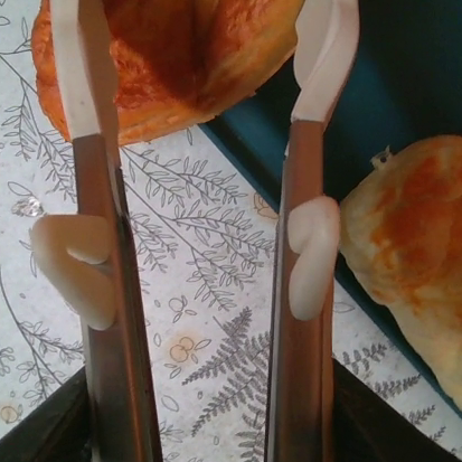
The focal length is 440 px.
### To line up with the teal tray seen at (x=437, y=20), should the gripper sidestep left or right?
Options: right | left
right

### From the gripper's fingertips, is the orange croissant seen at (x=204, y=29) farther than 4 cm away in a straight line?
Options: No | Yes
Yes

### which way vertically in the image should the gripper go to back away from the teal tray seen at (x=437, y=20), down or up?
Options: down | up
down

